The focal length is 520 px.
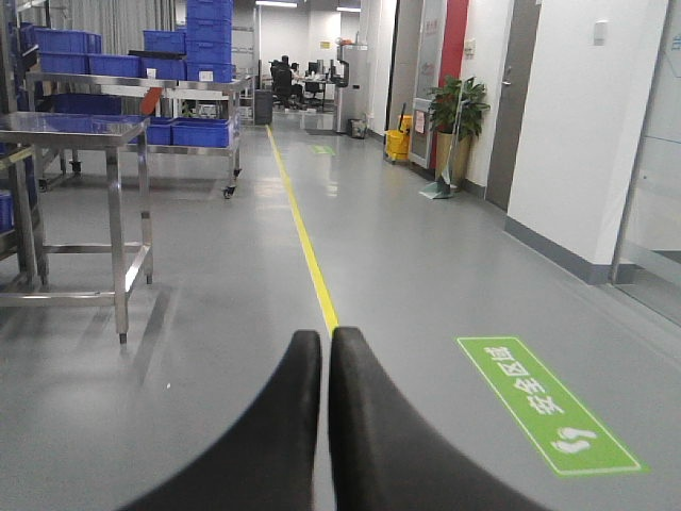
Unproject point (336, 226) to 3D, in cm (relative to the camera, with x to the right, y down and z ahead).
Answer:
(3.1, -4.2, 357.0)

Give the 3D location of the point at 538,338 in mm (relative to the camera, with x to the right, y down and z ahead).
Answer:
(856, 438, 2205)

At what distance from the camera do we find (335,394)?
0.304 ft

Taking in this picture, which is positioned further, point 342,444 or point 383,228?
point 383,228

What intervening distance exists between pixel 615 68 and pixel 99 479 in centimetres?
278.4

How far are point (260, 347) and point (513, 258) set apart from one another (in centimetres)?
180.5

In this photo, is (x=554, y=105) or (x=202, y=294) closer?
(x=202, y=294)

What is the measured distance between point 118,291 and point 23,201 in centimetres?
76.7

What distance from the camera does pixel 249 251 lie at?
3.00 m

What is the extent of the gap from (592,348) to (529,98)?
6.128 ft

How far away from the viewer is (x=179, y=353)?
75.64 inches

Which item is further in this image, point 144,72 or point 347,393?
point 144,72

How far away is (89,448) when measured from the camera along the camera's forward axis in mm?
1437

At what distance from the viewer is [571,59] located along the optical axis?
9.862 ft

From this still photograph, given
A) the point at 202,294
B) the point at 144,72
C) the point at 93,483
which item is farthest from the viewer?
the point at 144,72

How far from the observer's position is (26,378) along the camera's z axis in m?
1.73

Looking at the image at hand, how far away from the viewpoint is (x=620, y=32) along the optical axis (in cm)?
261.8

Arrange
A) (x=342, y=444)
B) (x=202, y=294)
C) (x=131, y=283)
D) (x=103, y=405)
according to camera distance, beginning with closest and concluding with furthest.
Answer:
(x=342, y=444)
(x=103, y=405)
(x=131, y=283)
(x=202, y=294)

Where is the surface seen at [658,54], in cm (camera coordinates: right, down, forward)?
(153.4, -83.9, 251.4)

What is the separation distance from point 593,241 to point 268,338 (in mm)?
1812

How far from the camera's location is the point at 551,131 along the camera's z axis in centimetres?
317.5

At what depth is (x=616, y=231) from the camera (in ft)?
9.03

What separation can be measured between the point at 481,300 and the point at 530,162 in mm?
1294
